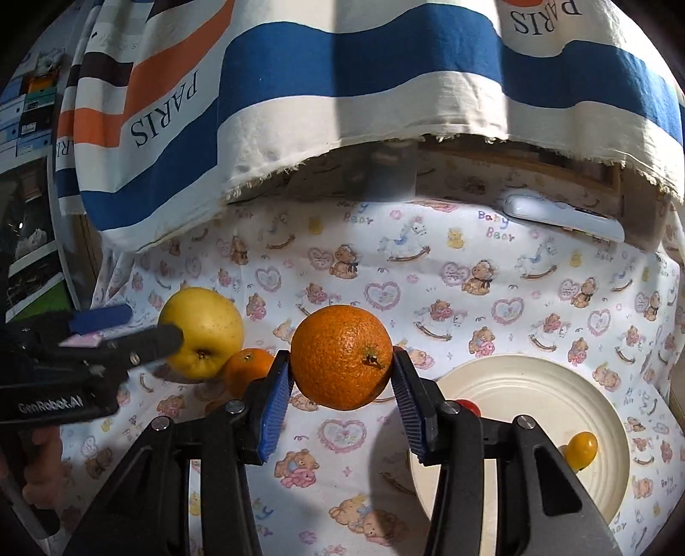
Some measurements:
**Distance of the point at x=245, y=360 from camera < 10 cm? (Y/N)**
N

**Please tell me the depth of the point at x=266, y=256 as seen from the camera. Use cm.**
28.4 cm

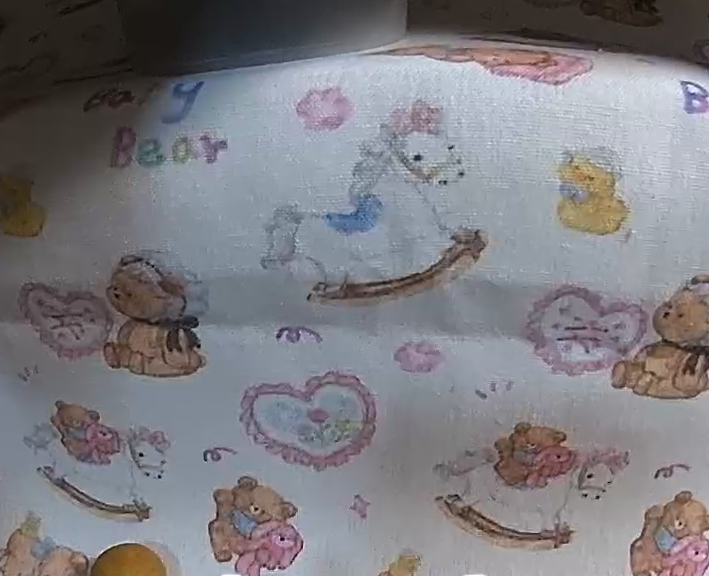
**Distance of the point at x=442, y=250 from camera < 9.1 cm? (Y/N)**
N

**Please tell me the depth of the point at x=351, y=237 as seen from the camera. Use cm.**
13.2 cm

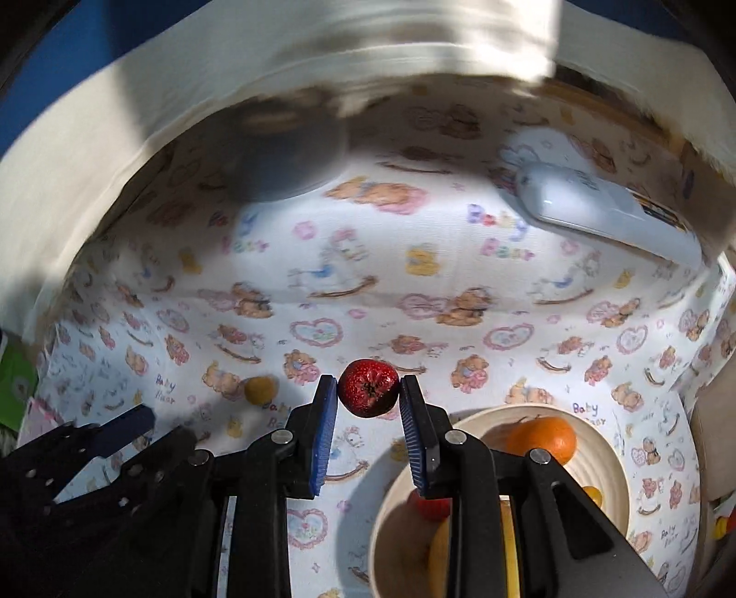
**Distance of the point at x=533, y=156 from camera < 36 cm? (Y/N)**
Y

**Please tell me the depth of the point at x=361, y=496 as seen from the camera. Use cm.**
16.3 cm

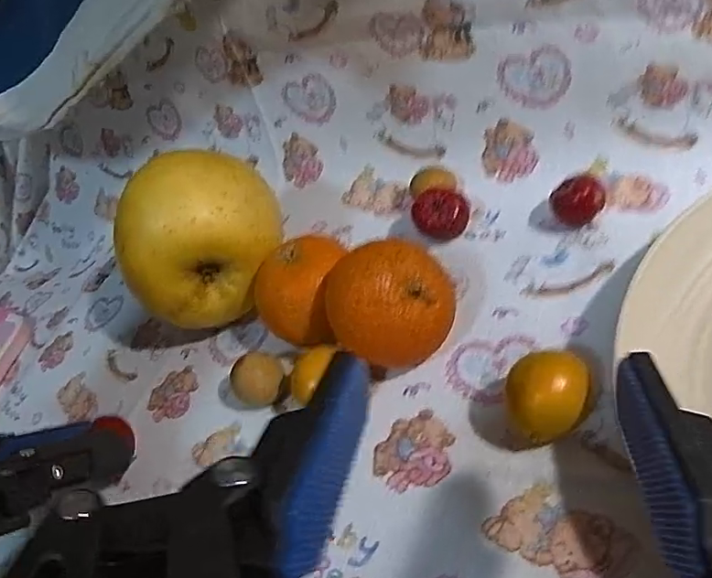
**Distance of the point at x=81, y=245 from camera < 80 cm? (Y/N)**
Y

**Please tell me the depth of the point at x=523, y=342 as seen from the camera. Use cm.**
20.9 cm

